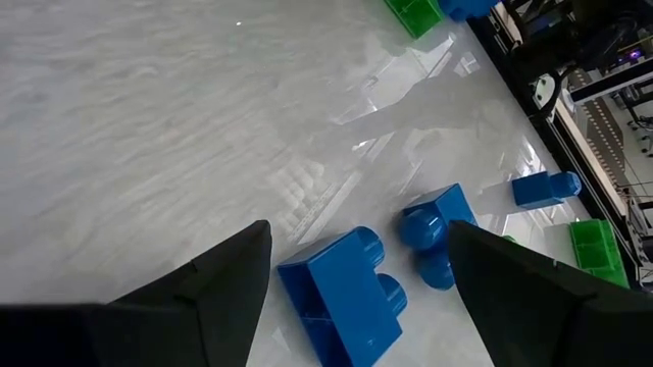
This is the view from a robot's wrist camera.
| gripper centering move for the blue block at (342, 291) (inches; use signs: + is left and up) | +0.1, -2.2 |
| depth at the blue block at (342, 291) (inches) | 6.7 |
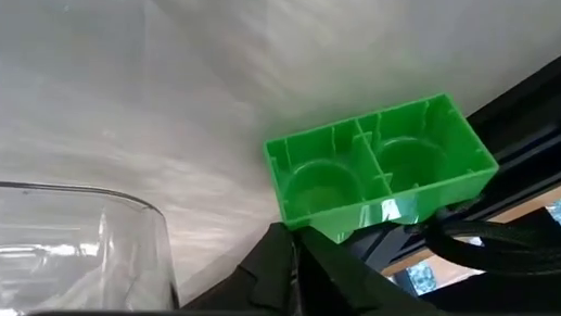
| gripper centering move for the black frame rail at (523, 121) (inches; count left and up as positive) | -2.9, +1.3 |
| depth at the black frame rail at (523, 121) (inches) | 4.4 |
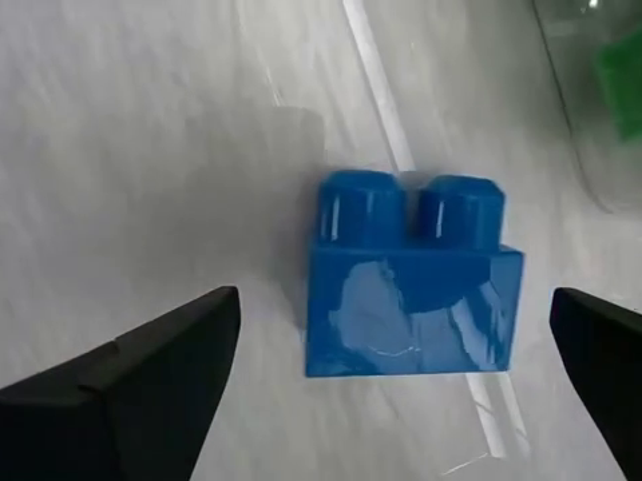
| depth at the blue block (inches) | 5.2 |
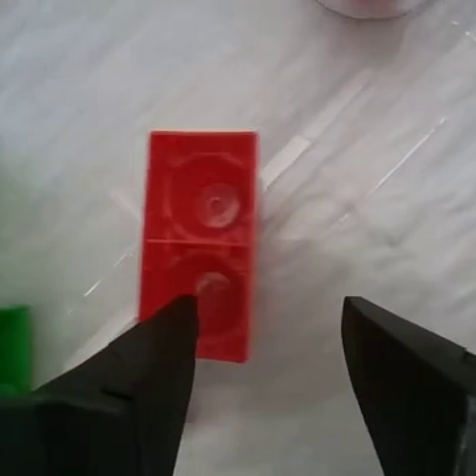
| depth at the red block (inches) | 4.3 |
